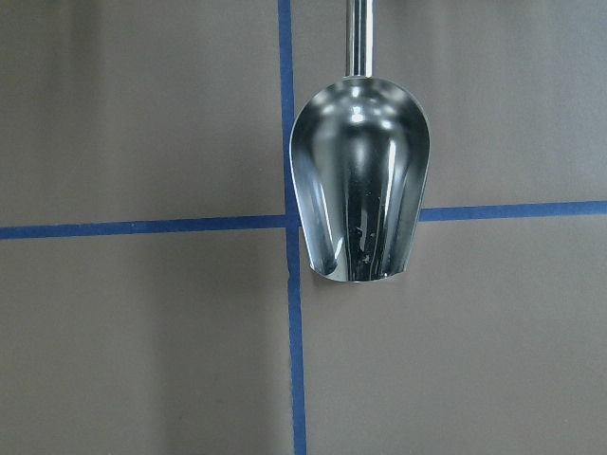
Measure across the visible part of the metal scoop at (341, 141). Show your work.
Real span ≈ 9.5 cm
Endpoints: (290, 141), (430, 141)
Span in the image = 430 − 290 = 140 px
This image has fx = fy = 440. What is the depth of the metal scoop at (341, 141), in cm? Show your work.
Distance = focal length × real span / span in the image = 440 × 9.5 / 140 = 29.9 cm
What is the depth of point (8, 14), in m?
0.356
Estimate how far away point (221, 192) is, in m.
0.346
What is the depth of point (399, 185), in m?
0.307
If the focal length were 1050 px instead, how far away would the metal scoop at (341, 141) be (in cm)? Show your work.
Distance = focal length × real span / span in the image = 1050 × 9.5 / 140 = 71.2 cm
